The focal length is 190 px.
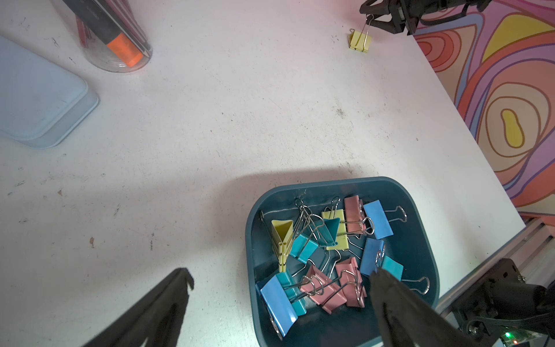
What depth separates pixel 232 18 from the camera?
0.377 metres

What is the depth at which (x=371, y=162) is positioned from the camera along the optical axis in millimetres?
366

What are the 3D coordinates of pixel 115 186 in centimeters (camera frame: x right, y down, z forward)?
(-19.3, 1.8, 22.9)

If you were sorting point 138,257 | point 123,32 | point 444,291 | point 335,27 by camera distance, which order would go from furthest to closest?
point 335,27 > point 444,291 > point 123,32 > point 138,257

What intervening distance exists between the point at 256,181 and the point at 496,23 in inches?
27.42

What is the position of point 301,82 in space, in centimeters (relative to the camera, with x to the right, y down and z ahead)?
(4.4, -16.0, 37.7)

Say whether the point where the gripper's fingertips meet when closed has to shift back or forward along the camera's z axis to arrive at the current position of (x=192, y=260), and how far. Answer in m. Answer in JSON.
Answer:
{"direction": "forward", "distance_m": 0.133}

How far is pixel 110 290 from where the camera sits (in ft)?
0.652

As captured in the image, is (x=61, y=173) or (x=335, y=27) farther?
(x=335, y=27)

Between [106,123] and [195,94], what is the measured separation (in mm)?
119

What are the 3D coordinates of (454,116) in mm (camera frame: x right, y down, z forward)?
(458, -132, 505)

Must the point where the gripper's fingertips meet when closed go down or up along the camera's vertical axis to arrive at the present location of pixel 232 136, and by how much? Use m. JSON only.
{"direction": "up", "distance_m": 0.099}

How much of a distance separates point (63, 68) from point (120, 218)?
0.177m

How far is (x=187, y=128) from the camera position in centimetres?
27.8

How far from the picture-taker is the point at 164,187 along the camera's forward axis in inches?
9.63

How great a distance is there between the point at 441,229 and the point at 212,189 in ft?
1.372

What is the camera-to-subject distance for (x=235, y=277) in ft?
0.777

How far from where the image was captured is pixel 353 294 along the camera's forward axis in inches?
9.90

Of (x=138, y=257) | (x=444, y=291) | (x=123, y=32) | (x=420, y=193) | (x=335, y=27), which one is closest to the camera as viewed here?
(x=138, y=257)

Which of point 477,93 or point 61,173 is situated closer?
point 61,173

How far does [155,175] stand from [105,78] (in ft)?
0.494

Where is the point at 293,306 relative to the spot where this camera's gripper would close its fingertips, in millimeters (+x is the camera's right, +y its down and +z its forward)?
(17, 96, 128)

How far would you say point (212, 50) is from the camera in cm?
33.8

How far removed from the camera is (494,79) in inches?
19.56

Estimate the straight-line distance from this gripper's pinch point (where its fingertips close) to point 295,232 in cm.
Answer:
15.7

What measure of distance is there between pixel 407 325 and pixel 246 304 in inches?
8.15

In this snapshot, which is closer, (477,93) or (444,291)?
(444,291)
